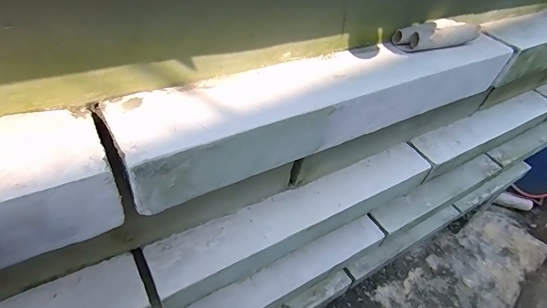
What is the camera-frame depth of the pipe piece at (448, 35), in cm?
48.3
